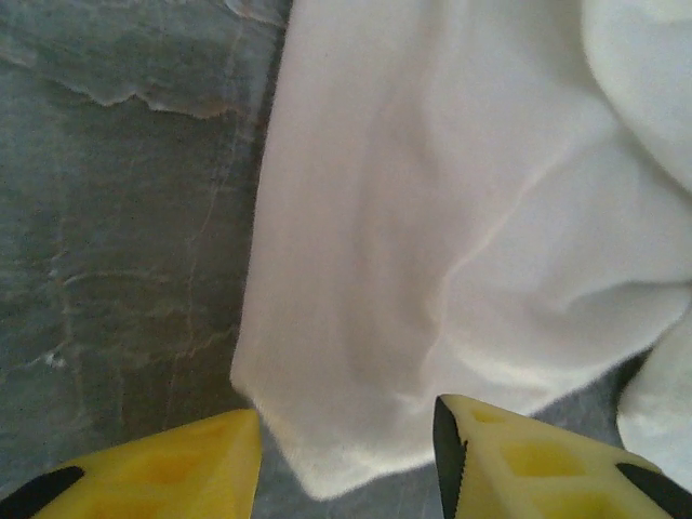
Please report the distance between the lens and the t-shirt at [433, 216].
around 99 millimeters
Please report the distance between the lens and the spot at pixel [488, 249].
around 108 millimeters
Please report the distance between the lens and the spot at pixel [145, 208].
around 78 millimeters
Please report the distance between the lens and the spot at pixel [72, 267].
around 77 millimeters
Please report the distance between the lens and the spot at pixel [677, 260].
around 138 millimeters
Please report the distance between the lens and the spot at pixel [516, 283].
around 115 millimeters
